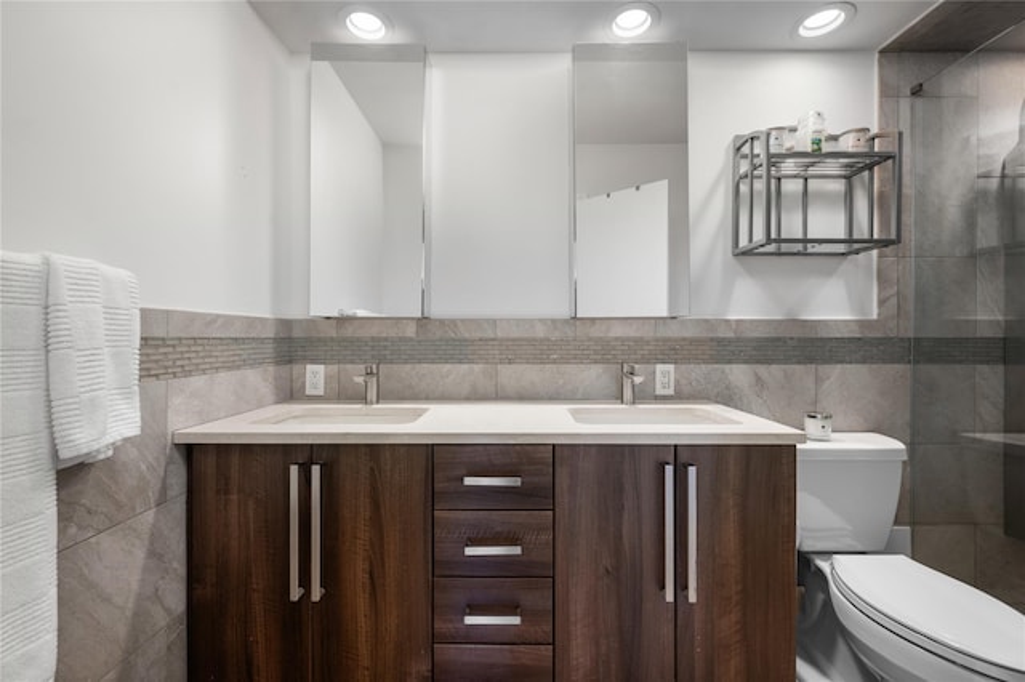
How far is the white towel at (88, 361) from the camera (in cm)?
81.5
